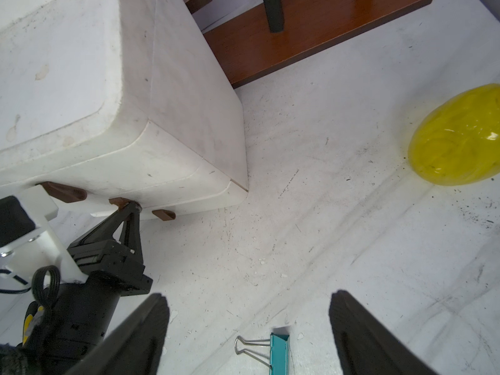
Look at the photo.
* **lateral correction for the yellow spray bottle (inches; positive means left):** -8.5
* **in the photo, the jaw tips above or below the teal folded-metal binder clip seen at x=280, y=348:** above
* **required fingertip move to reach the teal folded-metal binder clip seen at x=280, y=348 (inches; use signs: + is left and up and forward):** [-1.7, -8.6, 3.8]
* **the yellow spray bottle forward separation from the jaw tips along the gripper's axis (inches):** 5.2
